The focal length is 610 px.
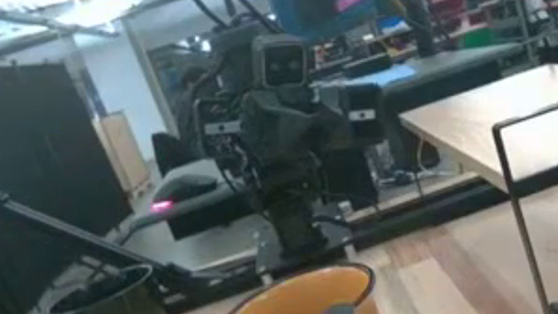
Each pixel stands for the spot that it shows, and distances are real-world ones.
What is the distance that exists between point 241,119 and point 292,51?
0.088 meters

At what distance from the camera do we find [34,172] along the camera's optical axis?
13.253 ft

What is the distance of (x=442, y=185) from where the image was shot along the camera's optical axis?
843mm

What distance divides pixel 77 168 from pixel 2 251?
3.743 m

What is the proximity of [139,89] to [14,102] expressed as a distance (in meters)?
0.875

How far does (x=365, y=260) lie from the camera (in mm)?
721

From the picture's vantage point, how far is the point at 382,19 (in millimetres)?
1035

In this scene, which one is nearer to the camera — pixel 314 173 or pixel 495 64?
pixel 314 173

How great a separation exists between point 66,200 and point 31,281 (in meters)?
3.545

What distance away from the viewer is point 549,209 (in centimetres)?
65.4

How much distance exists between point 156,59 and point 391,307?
423.5 centimetres

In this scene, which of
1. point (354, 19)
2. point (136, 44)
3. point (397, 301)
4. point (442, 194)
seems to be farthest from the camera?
point (136, 44)

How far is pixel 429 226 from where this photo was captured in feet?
2.477

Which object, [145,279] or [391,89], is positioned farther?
[391,89]

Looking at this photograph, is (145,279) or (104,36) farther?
(104,36)

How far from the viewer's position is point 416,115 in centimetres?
66.9

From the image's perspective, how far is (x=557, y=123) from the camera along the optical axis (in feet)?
1.342

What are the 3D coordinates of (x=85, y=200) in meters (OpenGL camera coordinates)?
(-1.255, -0.302, -4.343)

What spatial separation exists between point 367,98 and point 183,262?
51.1 cm

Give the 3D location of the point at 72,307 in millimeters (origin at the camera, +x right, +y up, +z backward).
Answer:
(-215, -161, -682)

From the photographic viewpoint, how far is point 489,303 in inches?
19.85

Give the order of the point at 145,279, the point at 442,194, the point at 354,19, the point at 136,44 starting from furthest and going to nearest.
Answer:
the point at 136,44
the point at 354,19
the point at 442,194
the point at 145,279

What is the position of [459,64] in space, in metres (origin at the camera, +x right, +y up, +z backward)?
(0.345, 0.177, -1.145)
